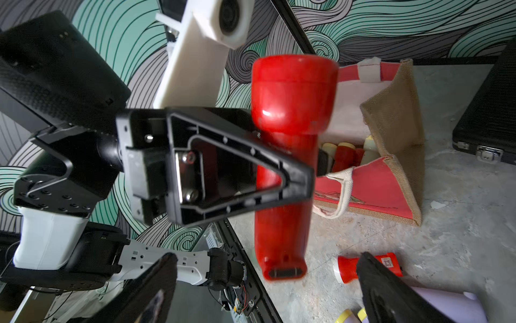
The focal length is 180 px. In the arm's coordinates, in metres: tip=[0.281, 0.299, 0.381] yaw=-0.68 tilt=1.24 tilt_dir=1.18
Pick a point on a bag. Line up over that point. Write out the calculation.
Bag: at (390, 182)
Going straight down, the gripper lands at: (283, 269)
Gap right in the image ≈ 0.069 m
Gap up in the image ≈ 0.124 m
Image right, in the arm's axes = (cos(yaw), sin(yaw)) = (cos(-0.68), sin(-0.68)) = (0.778, -0.629)
Image up, in the arm's axes = (-sin(yaw), cos(yaw)) = (0.629, 0.778)
Move = gap right × image right + gap up × image up = 0.069 × (0.778, -0.629) + 0.124 × (0.629, 0.778) = (0.132, 0.053) m
New position = tip + move = (0.281, 0.299) + (0.132, 0.053) = (0.413, 0.352) m
Length of the move = √(0.132² + 0.053²) = 0.142 m
Lined up before moving (within 0.02 m)? 0.142 ≥ 0.02, so no
